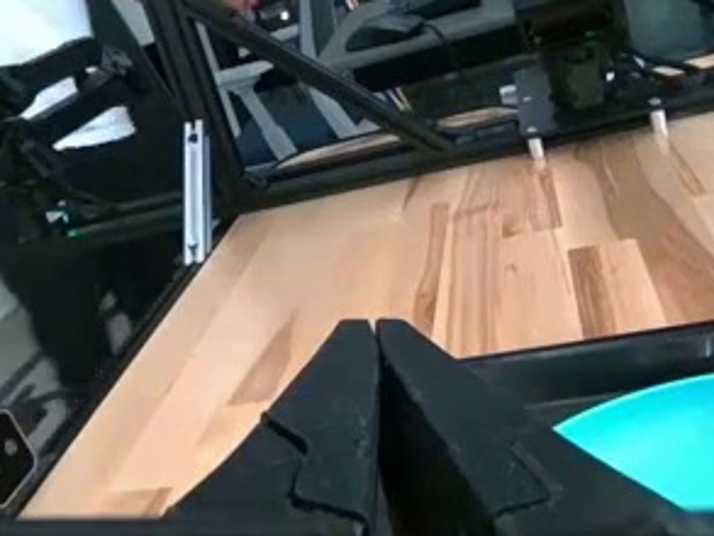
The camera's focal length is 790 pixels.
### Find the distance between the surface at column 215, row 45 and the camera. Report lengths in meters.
0.77 m

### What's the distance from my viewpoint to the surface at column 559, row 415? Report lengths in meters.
0.40 m

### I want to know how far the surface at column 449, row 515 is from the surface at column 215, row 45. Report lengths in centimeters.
76 cm

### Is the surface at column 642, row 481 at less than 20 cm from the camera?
No

